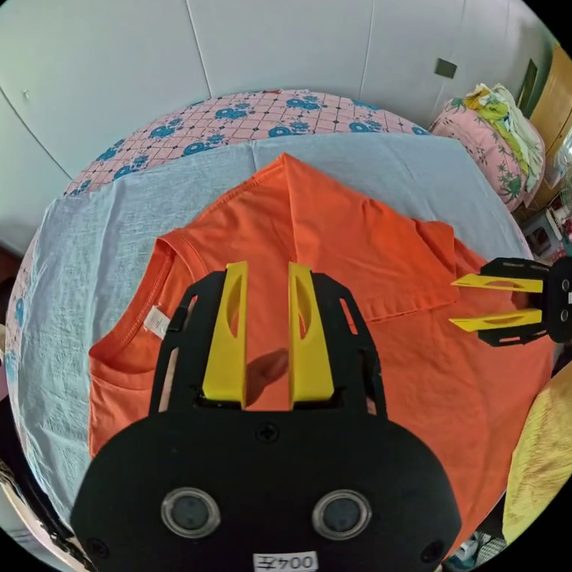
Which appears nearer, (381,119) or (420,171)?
(420,171)

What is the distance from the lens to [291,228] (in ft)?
0.988

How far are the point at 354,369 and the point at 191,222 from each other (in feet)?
1.065

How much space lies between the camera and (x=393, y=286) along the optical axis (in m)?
0.274

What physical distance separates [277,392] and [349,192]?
309 millimetres

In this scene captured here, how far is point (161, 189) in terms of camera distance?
336 millimetres

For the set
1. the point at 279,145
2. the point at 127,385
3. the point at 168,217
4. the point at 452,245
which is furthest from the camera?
the point at 279,145

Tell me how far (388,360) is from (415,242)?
0.581 ft

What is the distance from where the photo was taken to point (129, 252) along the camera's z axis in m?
0.294

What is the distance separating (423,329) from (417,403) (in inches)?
4.06

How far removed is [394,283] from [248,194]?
0.265 meters

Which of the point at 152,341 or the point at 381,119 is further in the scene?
the point at 381,119

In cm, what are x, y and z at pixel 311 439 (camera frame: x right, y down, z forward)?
(0.7, 4.1, 4.8)

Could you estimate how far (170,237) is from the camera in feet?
0.915

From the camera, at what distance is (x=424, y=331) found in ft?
0.839

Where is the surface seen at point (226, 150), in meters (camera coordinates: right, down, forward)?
(-0.119, -0.279, 0.363)

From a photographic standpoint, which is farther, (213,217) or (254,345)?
(213,217)

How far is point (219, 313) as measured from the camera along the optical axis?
0.085 m

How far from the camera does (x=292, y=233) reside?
0.299 meters

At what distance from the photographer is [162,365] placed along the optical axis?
6.6cm

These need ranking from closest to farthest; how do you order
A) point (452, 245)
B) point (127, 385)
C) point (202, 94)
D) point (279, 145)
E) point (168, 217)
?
point (127, 385), point (452, 245), point (168, 217), point (279, 145), point (202, 94)

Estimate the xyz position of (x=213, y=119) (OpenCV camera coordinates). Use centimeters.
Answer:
(-18.5, -43.8, 41.9)

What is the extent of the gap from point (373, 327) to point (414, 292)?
82 mm
